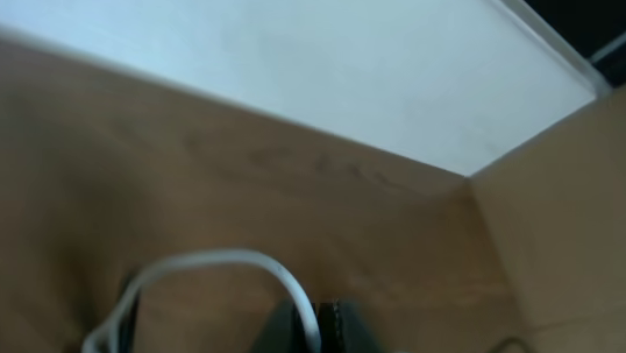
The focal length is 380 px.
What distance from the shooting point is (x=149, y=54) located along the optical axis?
541 mm

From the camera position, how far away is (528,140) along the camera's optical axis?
0.95 m

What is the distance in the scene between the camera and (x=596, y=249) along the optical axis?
79.5cm

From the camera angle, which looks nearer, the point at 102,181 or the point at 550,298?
the point at 102,181

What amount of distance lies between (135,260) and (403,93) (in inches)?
21.16

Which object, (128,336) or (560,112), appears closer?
(128,336)

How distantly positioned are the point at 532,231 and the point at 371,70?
59.2 cm

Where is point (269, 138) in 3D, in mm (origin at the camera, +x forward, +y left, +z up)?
(655, 75, 66)

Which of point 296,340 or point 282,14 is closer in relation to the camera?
point 296,340

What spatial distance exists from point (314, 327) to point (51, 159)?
0.45 metres

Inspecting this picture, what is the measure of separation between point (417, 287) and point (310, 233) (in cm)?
24.5

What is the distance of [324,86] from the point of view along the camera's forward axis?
0.67 meters

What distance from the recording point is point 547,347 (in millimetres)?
828

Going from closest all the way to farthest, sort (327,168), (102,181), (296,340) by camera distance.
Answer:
(296,340), (102,181), (327,168)

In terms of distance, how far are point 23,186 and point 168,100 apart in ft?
0.75

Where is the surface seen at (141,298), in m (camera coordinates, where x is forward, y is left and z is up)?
(0.402, 0.184, -0.131)

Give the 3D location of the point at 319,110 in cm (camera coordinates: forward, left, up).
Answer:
(71.5, -1.2, 12.4)

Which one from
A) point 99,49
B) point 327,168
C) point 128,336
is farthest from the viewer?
point 327,168

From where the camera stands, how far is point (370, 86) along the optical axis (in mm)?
688

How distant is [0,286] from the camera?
33.9 centimetres

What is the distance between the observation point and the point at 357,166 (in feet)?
2.53

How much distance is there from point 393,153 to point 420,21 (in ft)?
1.15

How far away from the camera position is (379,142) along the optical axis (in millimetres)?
842
